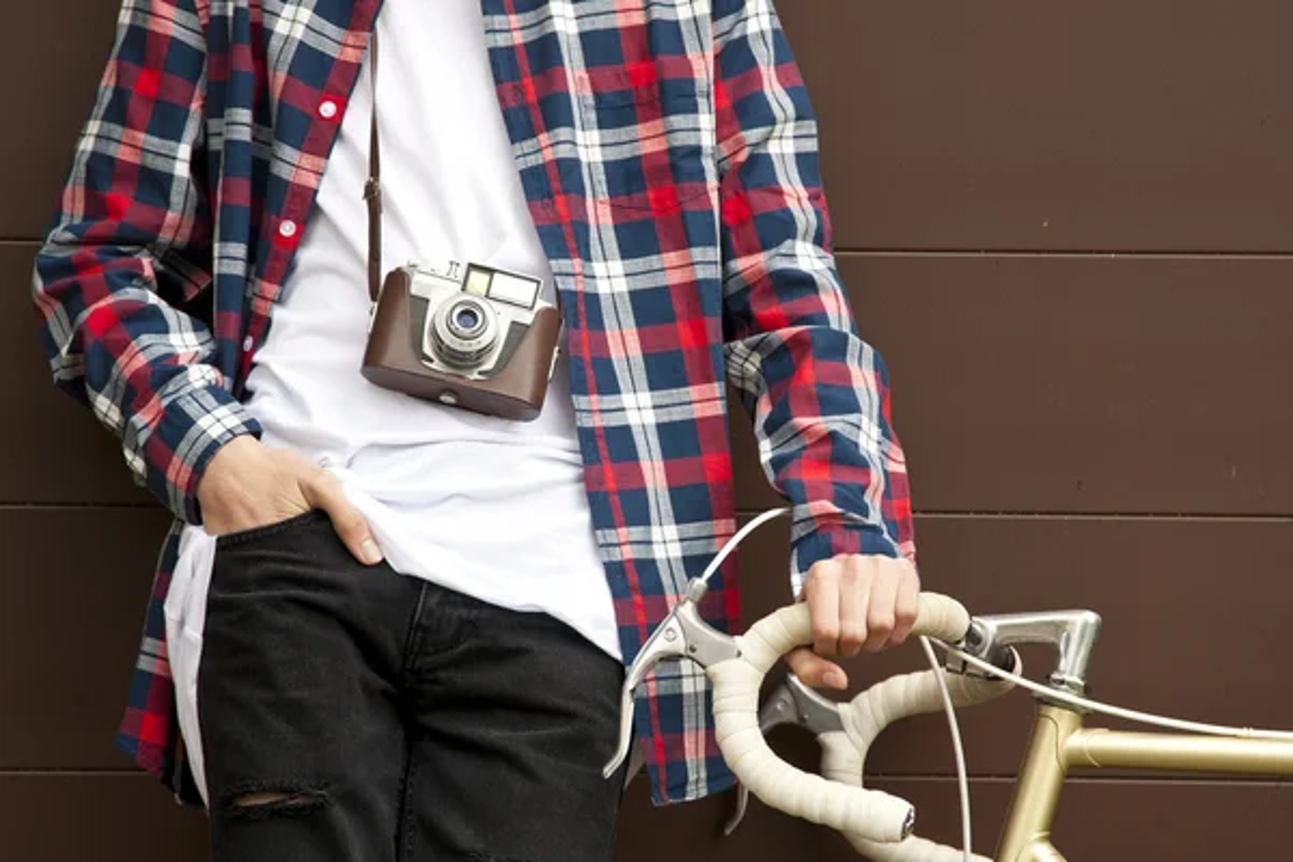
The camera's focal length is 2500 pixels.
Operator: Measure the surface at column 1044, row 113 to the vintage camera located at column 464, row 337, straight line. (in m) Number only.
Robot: 0.64
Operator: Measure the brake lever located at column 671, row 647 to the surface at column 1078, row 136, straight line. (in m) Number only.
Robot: 0.73
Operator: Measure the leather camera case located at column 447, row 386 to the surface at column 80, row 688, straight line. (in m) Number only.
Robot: 0.60
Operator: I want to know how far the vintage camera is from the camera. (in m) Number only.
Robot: 1.71
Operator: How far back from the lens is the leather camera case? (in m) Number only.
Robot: 1.71
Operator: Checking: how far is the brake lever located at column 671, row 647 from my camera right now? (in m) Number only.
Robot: 1.59
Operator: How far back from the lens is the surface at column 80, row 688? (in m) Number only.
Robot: 2.13
